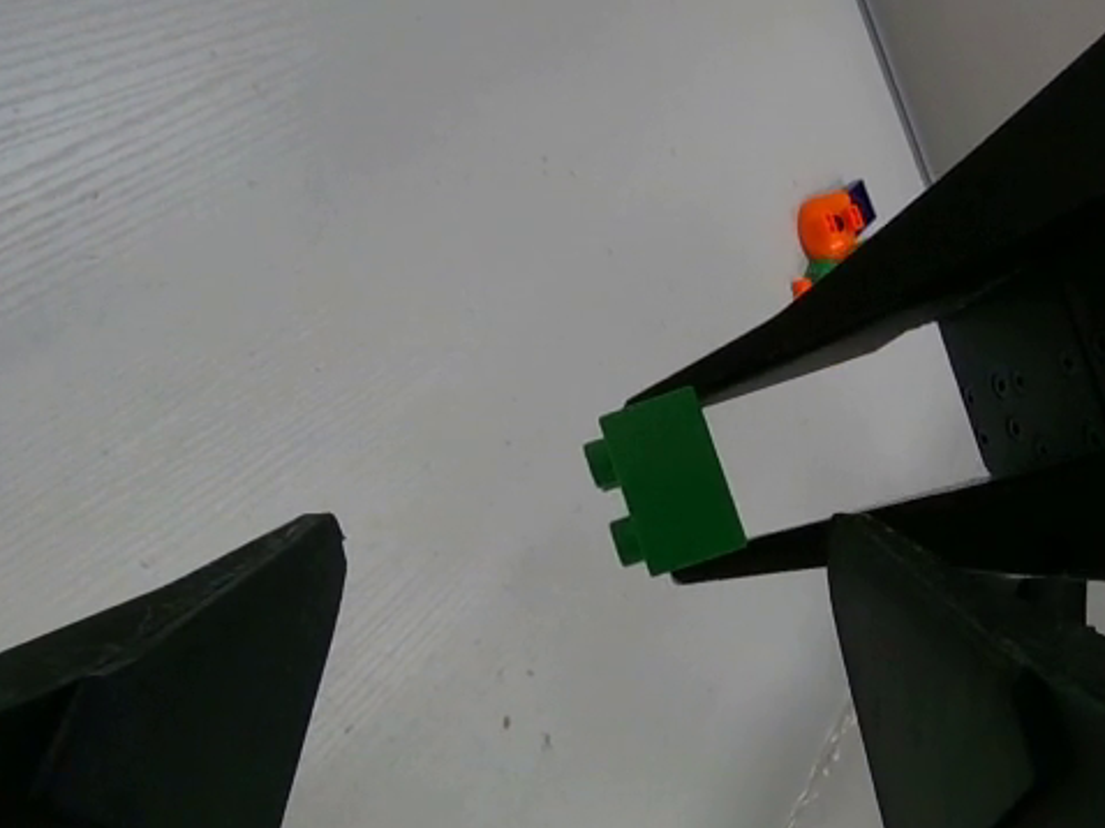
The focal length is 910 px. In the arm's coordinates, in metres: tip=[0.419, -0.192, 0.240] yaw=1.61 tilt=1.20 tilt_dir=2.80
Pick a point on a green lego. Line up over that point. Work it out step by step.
Green lego: at (657, 456)
Where the gripper would land: (152, 559)
Gap right in the image ≈ 0.021 m
Gap up in the image ≈ 0.014 m
Image right, in the arm's axes = (cos(yaw), sin(yaw)) = (cos(1.61), sin(1.61)) = (-0.039, 0.999)
Image up, in the arm's axes = (-sin(yaw), cos(yaw)) = (-0.999, -0.039)
Move = gap right × image right + gap up × image up = 0.021 × (-0.039, 0.999) + 0.014 × (-0.999, -0.039) = (-0.015, 0.020) m
Goal = tip + move = (0.419, -0.192) + (-0.015, 0.020) = (0.404, -0.172) m
Distance to move = √((-0.015)² + 0.020²) = 0.025 m
Lined up before the move (within 0.02 m)? 0.025 ≥ 0.02, so no
